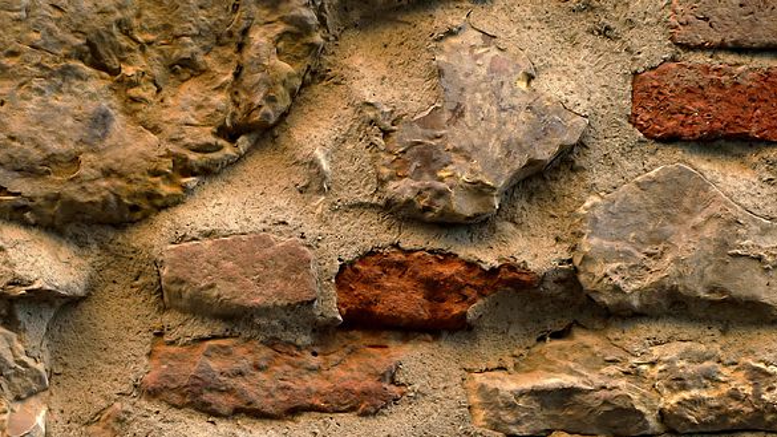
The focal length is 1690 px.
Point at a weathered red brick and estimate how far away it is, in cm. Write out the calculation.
Position in the image: (275, 375)
Edge pixels: (145, 377), (395, 375)
Span in pixels = √((395 - 145)² + (377 - 375)²) = 250 px
True span ≈ 21.1 cm
Depth = focal length · true span / span in pixels = 1690 · 21.1 / 250 = 142.6 cm
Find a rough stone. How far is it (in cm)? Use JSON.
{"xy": [628, 389], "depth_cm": 145.5}
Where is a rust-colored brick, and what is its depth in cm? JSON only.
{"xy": [711, 102], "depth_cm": 148.0}
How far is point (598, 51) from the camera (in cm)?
148.5
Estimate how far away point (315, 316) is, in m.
1.437
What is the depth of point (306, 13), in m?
1.444
